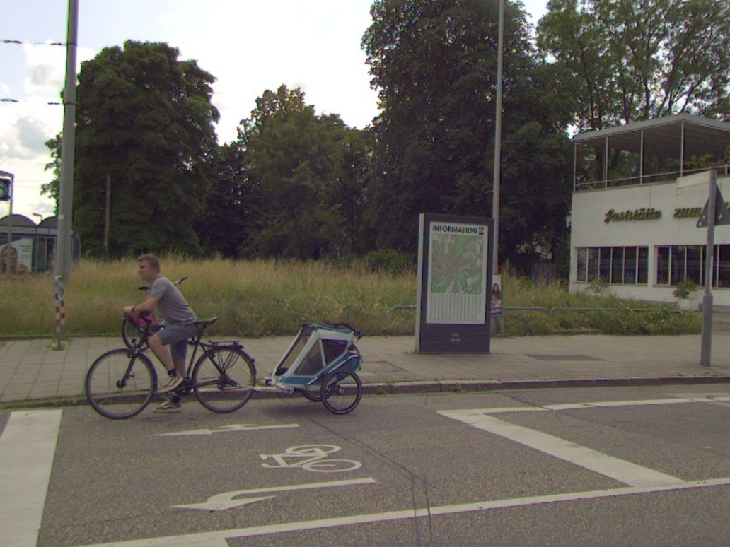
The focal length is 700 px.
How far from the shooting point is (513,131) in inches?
1272

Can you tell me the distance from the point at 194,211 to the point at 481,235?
57.5 metres

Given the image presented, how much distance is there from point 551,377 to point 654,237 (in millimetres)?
19977

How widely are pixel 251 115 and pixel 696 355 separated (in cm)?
6593

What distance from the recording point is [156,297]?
7.38 metres

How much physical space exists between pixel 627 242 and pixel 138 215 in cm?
3876

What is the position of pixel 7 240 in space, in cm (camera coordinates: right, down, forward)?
(-1361, -121, 2624)

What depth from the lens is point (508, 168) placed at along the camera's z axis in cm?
3298

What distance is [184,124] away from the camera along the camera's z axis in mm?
59599

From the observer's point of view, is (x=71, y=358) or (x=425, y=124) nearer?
(x=71, y=358)

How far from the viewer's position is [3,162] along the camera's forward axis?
77.8 feet

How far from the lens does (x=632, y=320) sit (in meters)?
17.0

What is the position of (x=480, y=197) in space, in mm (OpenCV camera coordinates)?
(5511, -3517, 33371)

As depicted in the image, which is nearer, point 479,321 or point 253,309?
point 479,321

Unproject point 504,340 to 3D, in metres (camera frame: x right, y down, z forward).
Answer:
(2.63, 1.21, 13.21)

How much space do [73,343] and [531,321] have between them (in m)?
9.92

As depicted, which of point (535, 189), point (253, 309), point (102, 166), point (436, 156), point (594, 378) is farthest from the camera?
point (102, 166)

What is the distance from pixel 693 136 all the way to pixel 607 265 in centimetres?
737

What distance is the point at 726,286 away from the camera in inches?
989

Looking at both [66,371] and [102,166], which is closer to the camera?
[66,371]

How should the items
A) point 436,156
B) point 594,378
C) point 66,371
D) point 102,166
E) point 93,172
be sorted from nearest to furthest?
1. point 66,371
2. point 594,378
3. point 436,156
4. point 93,172
5. point 102,166

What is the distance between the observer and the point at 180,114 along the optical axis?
6016cm

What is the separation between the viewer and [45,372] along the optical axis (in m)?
8.73
